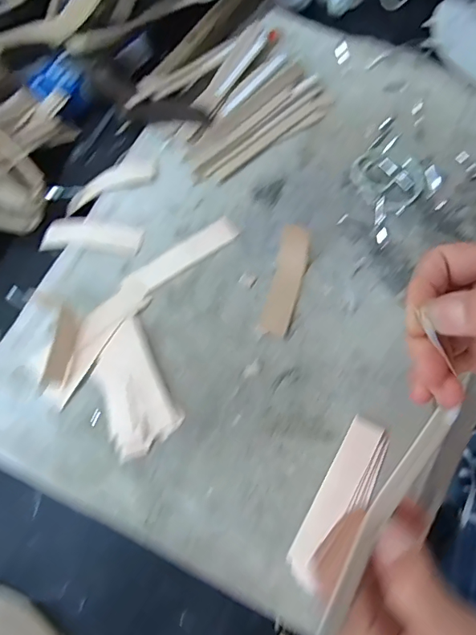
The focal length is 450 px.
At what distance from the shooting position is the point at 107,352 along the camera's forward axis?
0.319 meters

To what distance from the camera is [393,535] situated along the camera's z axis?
18.6 centimetres

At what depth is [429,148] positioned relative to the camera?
0.327m

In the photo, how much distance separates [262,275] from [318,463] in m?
0.132

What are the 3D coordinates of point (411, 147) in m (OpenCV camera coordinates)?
(0.130, -0.128, 0.328)

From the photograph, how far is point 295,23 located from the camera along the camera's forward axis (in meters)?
0.377

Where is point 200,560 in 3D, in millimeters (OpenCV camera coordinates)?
(-22, 144, 272)

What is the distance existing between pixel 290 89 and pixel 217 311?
18.6cm

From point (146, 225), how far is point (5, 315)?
134 mm

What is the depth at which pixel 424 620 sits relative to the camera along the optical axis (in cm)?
16.8

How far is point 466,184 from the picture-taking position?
312mm

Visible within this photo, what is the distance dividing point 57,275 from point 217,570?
227 millimetres

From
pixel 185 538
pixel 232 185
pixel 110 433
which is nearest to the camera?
pixel 185 538

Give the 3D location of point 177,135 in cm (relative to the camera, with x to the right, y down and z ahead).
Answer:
(-4.5, -14.0, 35.5)

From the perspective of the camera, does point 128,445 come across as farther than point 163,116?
No

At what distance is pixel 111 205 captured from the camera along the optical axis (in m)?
0.355

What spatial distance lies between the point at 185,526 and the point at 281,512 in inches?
2.32

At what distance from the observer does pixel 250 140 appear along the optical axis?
13.65 inches

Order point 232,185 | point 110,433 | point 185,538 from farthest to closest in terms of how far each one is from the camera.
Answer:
1. point 232,185
2. point 110,433
3. point 185,538

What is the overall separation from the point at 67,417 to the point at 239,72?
11.30 inches

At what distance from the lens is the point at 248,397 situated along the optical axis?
0.297 metres

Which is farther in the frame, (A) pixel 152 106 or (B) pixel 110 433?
(A) pixel 152 106

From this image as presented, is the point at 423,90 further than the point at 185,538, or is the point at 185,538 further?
the point at 423,90
